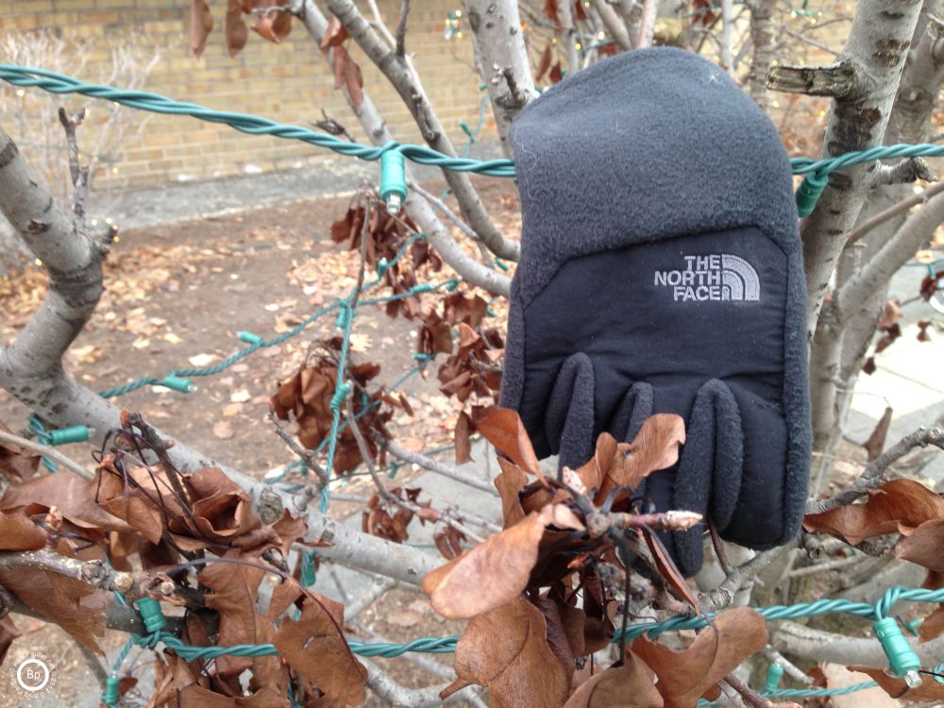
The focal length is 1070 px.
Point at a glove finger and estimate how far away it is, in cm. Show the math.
Position in the image: (708, 467)
Edge pixels: (691, 573), (723, 382)
Size in the image = sqrt((723 - 691)^2 + (573 - 382)^2) = 194 px
Real size ≈ 7.6 cm
Depth = focal length * real size / size in the image = 1070 * 7.6 / 194 = 41.9 cm
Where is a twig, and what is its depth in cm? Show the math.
Position in the image: (75, 167)
Edge pixels: (63, 108), (83, 235)
Size in the image = sqrt((83 - 63)^2 + (235 - 108)^2) = 129 px
Real size ≈ 6.0 cm
Depth = focal length * real size / size in the image = 1070 * 6.0 / 129 = 49.8 cm
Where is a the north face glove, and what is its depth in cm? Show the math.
Position in the image: (663, 290)
Edge pixels: (610, 59), (723, 535)
Size in the image = sqrt((723 - 610)^2 + (535 - 59)^2) = 489 px
Real size ≈ 19.6 cm
Depth = focal length * real size / size in the image = 1070 * 19.6 / 489 = 42.9 cm
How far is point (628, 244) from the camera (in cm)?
42.8
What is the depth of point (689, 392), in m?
0.423
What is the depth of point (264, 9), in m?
0.637
